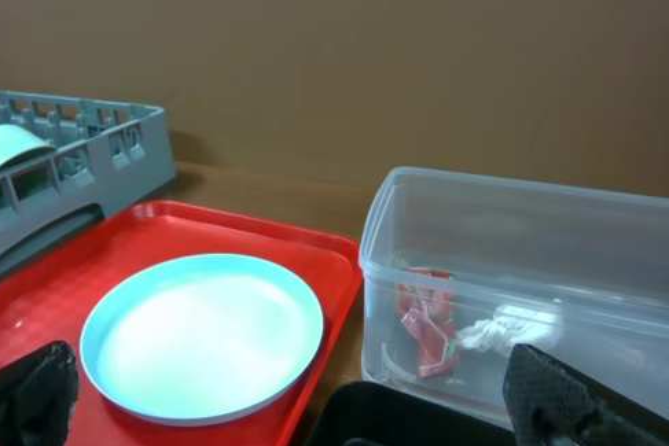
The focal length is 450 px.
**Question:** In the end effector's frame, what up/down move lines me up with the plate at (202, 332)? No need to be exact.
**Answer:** Down: 18 cm.

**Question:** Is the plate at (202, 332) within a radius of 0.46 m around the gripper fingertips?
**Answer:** Yes.

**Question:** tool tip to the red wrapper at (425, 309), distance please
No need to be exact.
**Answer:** 20 cm.

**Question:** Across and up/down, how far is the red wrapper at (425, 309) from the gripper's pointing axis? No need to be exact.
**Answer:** Right: 8 cm; down: 10 cm.

